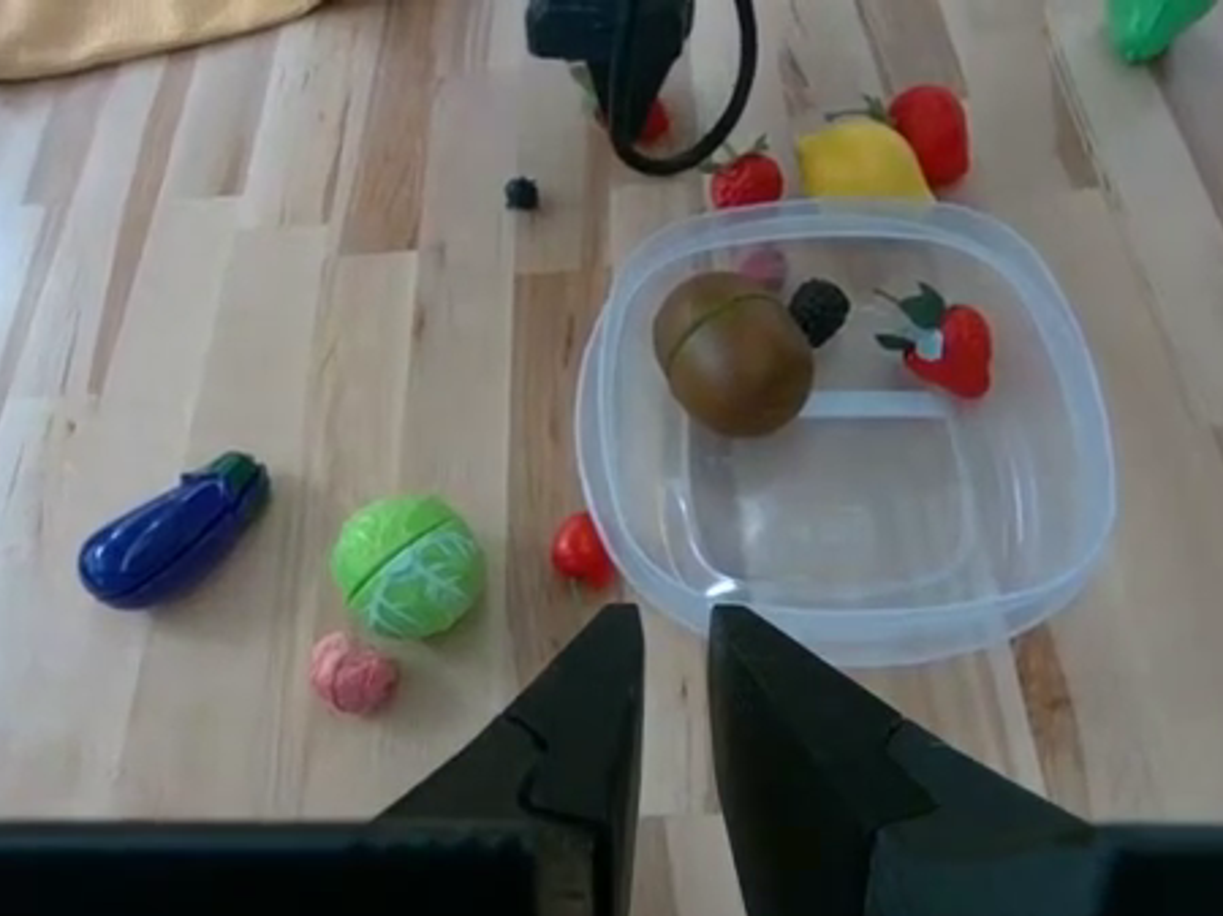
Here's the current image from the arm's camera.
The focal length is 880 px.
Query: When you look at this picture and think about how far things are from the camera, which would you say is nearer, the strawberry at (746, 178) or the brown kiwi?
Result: The brown kiwi is closer to the camera.
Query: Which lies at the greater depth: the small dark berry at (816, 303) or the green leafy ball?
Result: The small dark berry is further away.
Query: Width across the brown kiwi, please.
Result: Roughly 5.0 cm.
